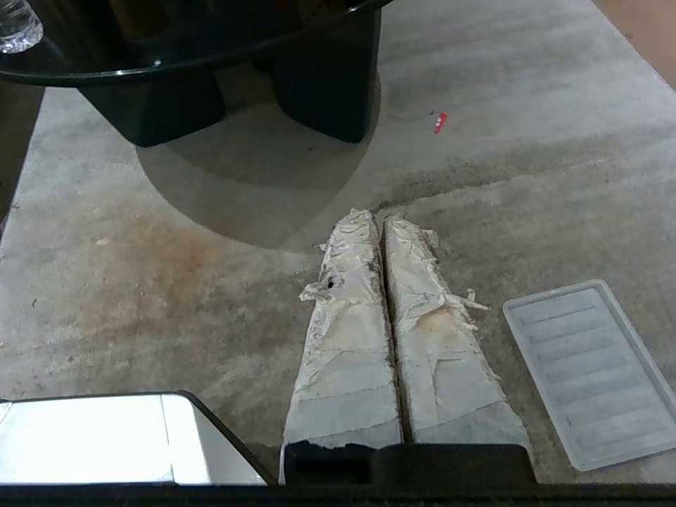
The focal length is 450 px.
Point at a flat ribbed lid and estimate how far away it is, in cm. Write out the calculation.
Pixel: (598, 374)
Endpoints: (561, 288), (638, 458)
Size in pixels = √((638 − 561)² + (458 − 288)²) = 187 px
Physical size ≈ 27.2 cm
Depth = focal length × physical size / size in pixels = 450 × 27.2 / 187 = 65.5 cm
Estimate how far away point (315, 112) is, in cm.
98.3
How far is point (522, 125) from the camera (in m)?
0.985
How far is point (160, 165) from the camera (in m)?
1.044
